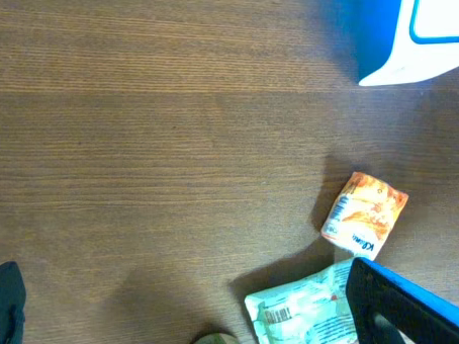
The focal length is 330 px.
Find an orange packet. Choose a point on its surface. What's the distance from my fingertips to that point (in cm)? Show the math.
Where the fingertips would meet: pixel (184, 278), depth ≈ 9.5 cm
Orange packet: pixel (370, 203), depth ≈ 31.7 cm
Ahead = object depth - fingertip depth = 31.7 - 9.5 = 22.2 cm
Right of the fingertips ≈ 17.8 cm
Down from the fingertips ≈ 0.6 cm
Total distance = √(ahead² + right² + down²) = √(22.2² + 17.8² + 0.6²) = 28.5 cm
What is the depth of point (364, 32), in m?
0.33
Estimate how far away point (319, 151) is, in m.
0.34
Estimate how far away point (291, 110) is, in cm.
32.9
